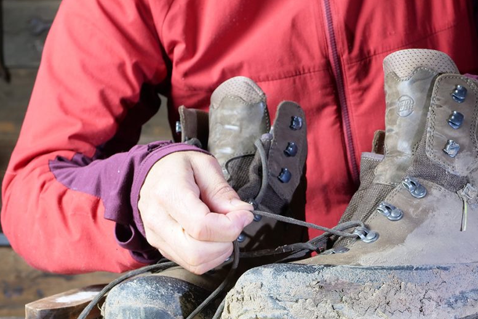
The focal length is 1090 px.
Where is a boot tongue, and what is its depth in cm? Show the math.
Location: (408, 104)
Edges: (388, 181), (422, 49)
Apparent size = sqrt((422 - 388)^2 + (181 - 49)^2) = 136 px
True size ≈ 12.6 cm
Depth = focal length * true size / apparent size = 1090 * 12.6 / 136 = 101.0 cm
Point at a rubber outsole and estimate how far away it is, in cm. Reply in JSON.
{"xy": [396, 310], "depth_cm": 89.2}
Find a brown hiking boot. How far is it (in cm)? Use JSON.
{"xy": [419, 241], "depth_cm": 94.6}
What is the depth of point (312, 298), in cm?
87.5
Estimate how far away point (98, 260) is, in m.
1.168
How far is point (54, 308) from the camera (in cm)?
105.0
